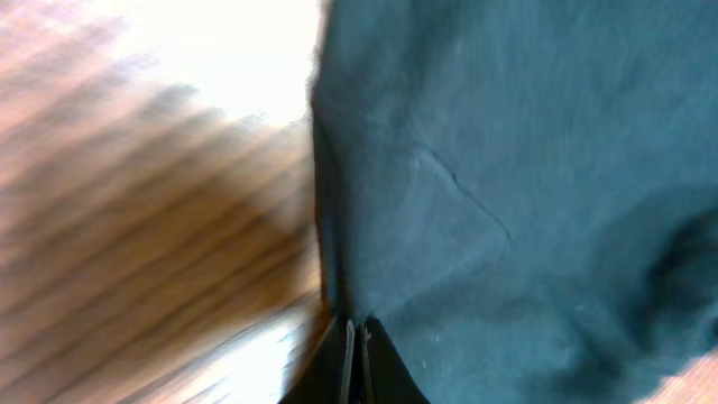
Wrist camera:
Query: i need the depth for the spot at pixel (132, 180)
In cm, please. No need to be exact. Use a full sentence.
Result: The spot at pixel (132, 180) is at a depth of 9 cm.
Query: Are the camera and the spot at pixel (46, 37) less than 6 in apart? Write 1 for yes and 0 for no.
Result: 1
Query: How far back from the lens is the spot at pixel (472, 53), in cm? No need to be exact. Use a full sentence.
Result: The spot at pixel (472, 53) sits 11 cm from the camera.
